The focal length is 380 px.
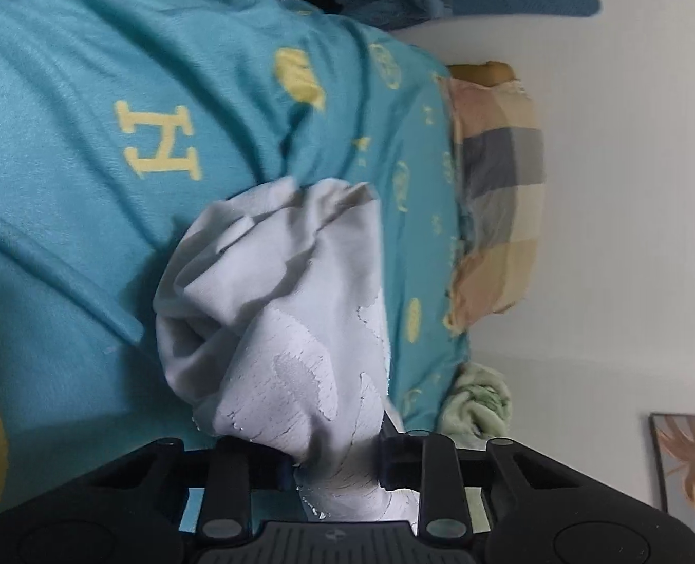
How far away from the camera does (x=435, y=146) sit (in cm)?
75.7

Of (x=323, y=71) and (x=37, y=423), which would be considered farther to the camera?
(x=323, y=71)

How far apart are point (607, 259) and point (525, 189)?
0.489 m

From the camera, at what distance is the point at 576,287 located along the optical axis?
1.288 meters

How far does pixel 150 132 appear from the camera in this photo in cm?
16.1

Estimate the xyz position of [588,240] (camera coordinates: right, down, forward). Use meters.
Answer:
(0.878, -0.175, 1.198)

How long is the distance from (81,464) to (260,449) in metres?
0.098

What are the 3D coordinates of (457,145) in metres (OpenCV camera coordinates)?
(0.283, -0.356, 0.917)

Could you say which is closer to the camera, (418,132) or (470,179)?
(418,132)

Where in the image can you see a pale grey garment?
(281,297)

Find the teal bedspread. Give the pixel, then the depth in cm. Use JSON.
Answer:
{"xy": [50, 174], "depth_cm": 11.3}

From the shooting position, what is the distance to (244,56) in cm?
20.6

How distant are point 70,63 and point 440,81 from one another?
0.886 metres

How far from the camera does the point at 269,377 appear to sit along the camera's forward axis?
9.7 cm

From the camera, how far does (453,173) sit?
94.5 centimetres

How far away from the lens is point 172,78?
171 mm

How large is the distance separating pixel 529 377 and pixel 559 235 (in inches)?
22.93

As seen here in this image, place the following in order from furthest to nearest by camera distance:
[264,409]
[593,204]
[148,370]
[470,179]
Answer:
[593,204] → [470,179] → [148,370] → [264,409]

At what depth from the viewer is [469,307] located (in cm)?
111.3
